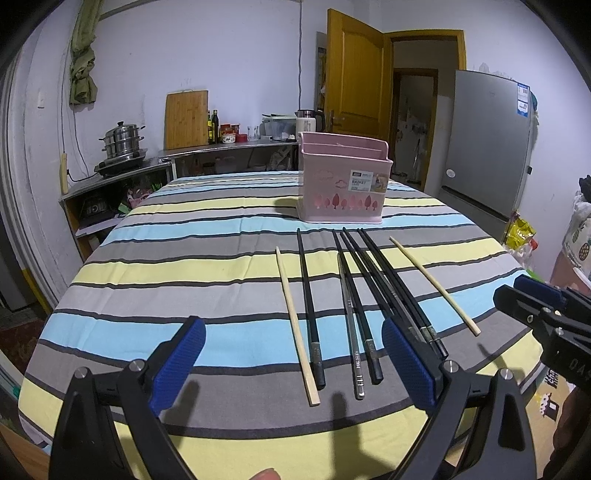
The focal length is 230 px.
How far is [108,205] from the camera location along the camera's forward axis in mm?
1030

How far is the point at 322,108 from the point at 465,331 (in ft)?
6.698

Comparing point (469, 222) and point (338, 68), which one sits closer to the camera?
point (469, 222)

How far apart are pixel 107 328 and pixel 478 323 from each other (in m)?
0.385

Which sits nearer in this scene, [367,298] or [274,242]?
[367,298]

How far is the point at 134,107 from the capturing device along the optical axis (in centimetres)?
105.0

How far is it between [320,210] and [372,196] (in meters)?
0.090

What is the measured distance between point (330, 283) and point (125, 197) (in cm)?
137.9

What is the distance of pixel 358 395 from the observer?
5.21 inches

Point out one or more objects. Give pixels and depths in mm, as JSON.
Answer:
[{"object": "pale wooden chopstick", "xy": [294, 321], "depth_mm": 190}, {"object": "steamer pot", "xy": [122, 142], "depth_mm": 920}, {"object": "striped tablecloth", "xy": [148, 259], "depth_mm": 260}, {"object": "black chopsticks", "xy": [355, 295], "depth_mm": 218}, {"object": "pink basket", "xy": [342, 181], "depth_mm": 326}]

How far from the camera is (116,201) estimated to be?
1.058m

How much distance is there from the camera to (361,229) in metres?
0.338

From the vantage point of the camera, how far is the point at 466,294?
0.703ft

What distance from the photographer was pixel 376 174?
0.323 metres

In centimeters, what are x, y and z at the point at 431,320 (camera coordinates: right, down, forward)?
(13.8, 6.6, 18.9)

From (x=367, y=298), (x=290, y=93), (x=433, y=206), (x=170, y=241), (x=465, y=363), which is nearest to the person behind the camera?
(x=465, y=363)

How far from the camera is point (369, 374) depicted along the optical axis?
0.147 metres

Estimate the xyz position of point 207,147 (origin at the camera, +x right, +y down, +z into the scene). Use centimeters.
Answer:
(-53.1, -66.0, 123.9)
